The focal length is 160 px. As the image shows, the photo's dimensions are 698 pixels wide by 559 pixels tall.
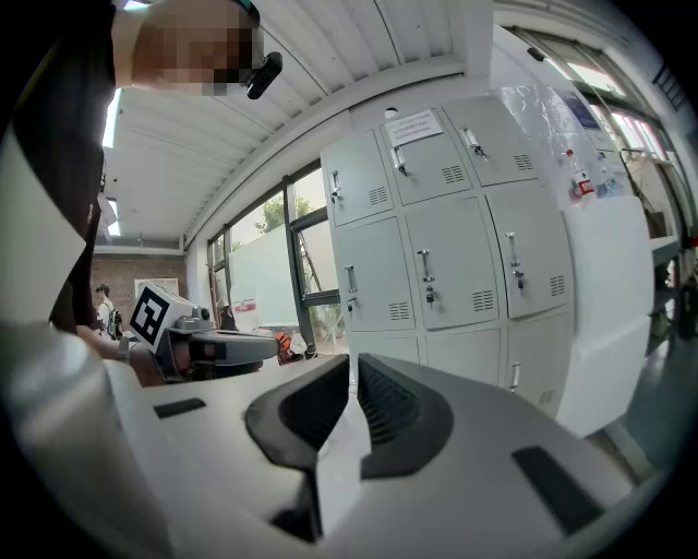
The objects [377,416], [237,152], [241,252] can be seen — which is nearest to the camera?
[377,416]

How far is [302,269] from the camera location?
1.88 meters

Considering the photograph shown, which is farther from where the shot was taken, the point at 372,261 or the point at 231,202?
the point at 231,202

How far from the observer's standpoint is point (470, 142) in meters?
0.42

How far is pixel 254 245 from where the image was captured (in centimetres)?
239.3

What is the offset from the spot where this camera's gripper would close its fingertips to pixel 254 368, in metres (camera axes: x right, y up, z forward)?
(-0.119, -0.069, 0.072)

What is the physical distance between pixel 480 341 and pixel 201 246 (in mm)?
5049

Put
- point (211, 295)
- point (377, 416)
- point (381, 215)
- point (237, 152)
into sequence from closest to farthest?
point (377, 416) → point (381, 215) → point (237, 152) → point (211, 295)

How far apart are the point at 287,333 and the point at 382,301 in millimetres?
1822

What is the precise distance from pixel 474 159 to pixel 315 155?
182.9cm

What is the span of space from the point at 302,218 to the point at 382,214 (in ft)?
4.75

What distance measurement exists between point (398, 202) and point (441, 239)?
0.20 meters

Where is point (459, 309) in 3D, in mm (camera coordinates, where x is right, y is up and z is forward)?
(356, -115, 478)

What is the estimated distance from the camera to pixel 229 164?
1.77 meters

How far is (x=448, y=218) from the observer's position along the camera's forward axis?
0.49 meters

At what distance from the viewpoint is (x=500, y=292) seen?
0.42 meters

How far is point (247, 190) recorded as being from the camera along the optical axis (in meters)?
2.06

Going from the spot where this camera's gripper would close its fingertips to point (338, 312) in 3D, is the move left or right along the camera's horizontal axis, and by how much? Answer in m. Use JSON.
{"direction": "left", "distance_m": 0.124}

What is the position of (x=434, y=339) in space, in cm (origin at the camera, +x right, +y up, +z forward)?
(29.1, -22.5, 51.7)

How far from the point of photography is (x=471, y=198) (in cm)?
44.7

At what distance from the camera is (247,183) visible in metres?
1.94

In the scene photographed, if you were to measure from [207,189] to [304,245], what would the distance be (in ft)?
7.35

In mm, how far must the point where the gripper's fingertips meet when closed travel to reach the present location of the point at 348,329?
593

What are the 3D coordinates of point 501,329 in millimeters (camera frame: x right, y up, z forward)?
(490, -178, 412)

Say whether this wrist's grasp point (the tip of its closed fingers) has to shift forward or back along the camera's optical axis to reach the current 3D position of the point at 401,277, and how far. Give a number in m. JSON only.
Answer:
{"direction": "forward", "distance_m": 0.462}

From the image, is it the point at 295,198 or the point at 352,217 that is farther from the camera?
the point at 295,198

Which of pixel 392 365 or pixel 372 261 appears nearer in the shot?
pixel 392 365
